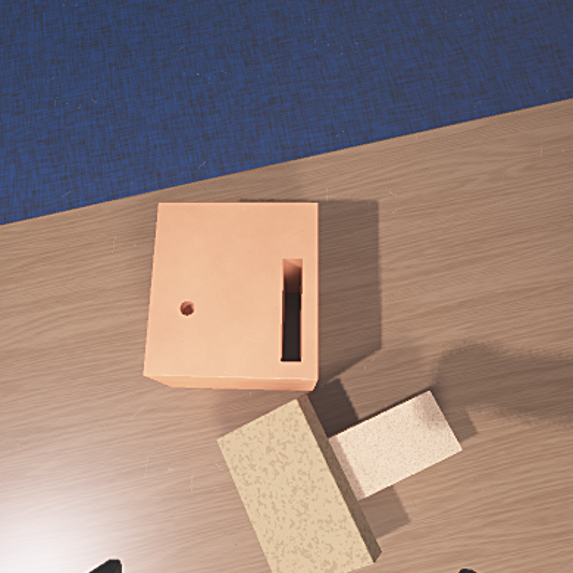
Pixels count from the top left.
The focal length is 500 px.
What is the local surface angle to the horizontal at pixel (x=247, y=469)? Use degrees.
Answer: ~28°
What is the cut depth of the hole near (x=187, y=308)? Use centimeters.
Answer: ~1 centimeter
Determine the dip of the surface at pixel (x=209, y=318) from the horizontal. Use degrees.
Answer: ~0°
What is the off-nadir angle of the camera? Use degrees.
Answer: ~17°
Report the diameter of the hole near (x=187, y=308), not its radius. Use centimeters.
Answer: ~1 centimeter
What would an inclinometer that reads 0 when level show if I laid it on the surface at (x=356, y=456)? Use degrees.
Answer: ~0°
